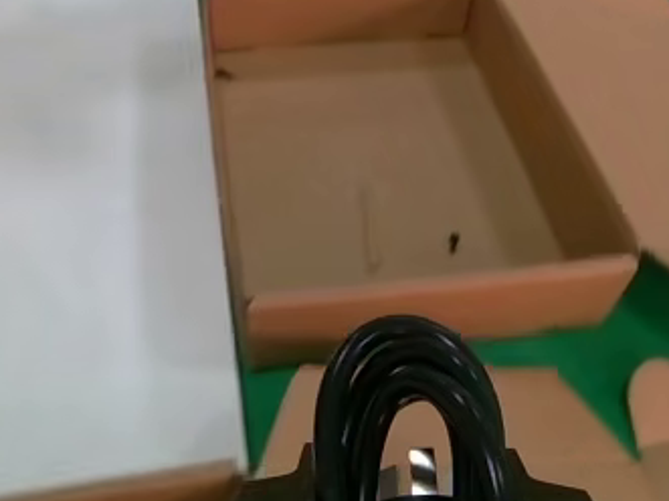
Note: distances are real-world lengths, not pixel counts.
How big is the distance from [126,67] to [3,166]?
0.105m

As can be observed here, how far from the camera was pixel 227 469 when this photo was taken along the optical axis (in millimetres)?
293

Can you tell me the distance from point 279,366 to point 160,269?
83 mm

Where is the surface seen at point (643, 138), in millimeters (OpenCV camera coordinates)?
(171, -62, 428)

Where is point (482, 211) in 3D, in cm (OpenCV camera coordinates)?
(8.3, -2.3, 44.3)

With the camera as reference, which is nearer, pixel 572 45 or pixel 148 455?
pixel 148 455

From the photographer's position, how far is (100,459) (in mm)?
343

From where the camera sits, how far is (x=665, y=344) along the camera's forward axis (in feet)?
1.306

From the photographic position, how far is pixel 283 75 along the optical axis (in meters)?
0.503

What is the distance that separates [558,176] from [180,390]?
0.225m

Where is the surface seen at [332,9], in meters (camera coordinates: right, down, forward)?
(-0.001, -0.156, 0.502)

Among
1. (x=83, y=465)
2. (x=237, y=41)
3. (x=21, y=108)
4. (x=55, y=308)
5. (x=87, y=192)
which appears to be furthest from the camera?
(x=237, y=41)

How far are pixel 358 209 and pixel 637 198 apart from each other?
14.7cm

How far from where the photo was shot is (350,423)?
0.471ft

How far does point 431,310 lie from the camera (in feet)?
1.163

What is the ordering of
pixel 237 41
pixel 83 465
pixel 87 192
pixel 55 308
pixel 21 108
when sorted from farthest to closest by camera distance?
1. pixel 237 41
2. pixel 21 108
3. pixel 87 192
4. pixel 55 308
5. pixel 83 465

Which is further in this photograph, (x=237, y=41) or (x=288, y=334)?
(x=237, y=41)

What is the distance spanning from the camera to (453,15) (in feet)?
1.718

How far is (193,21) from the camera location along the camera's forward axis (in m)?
0.537

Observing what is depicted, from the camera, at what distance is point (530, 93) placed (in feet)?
1.488

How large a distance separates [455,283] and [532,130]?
0.150m

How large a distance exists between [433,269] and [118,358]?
16.2 centimetres
